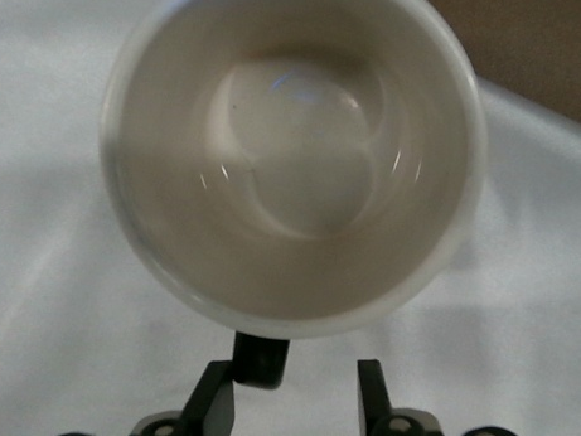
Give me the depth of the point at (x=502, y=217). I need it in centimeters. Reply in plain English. The camera sees the point at (x=502, y=217) at a depth of 19.8 cm.
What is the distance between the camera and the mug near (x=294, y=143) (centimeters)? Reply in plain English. Seen from the camera, the mug near (x=294, y=143) lies at a depth of 19.8 cm.
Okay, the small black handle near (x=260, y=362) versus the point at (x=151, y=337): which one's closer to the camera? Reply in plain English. Between the small black handle near (x=260, y=362) and the point at (x=151, y=337), the one closer to the camera is the small black handle near (x=260, y=362).
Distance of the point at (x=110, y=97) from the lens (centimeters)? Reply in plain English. The point at (x=110, y=97) lies at roughly 13.2 cm from the camera.
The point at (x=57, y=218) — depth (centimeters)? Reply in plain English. Looking through the camera, the point at (x=57, y=218) is about 21.3 cm away.
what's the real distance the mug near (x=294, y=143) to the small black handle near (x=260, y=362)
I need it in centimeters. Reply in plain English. As the crow flies, the mug near (x=294, y=143) to the small black handle near (x=260, y=362) is 8.8 cm.
